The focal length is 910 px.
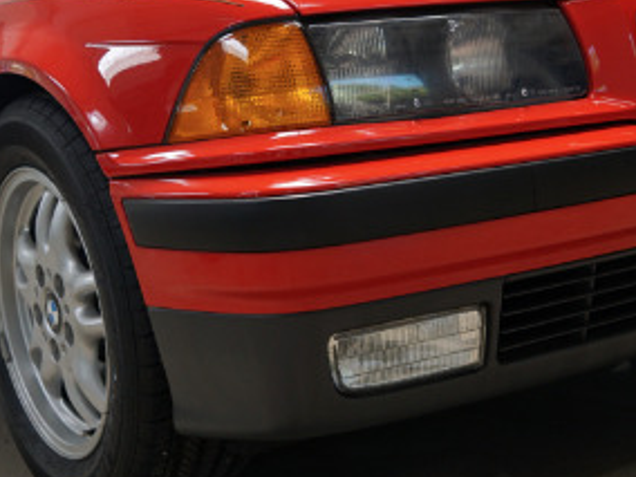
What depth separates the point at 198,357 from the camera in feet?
3.69

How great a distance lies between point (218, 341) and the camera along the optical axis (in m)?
1.10

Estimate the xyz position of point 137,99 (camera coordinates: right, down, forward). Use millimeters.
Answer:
(-232, -179, 1160)

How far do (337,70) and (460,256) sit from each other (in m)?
0.28

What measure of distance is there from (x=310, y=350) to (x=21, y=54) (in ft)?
2.19

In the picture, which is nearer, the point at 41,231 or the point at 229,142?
the point at 229,142

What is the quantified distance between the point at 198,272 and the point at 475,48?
470 mm

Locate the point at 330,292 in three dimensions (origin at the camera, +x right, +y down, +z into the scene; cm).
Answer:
(1, 6, 105)

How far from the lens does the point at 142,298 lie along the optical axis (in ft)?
3.89

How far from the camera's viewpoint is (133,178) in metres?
1.15

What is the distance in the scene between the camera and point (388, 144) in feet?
3.54

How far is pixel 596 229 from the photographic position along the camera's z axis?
1166 mm

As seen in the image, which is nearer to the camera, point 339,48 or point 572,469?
point 339,48

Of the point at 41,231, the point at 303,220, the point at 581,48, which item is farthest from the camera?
the point at 41,231

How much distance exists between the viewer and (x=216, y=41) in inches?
44.2

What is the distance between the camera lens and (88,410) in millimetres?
1513

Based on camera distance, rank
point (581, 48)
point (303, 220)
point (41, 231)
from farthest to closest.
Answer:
1. point (41, 231)
2. point (581, 48)
3. point (303, 220)

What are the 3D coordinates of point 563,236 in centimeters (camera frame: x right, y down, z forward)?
(31, 0, 114)

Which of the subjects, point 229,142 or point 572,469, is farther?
point 572,469

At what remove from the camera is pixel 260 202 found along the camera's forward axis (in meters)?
1.03

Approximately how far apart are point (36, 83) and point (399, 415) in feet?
2.39

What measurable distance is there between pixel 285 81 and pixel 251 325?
0.98ft

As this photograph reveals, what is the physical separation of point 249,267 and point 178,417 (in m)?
0.26
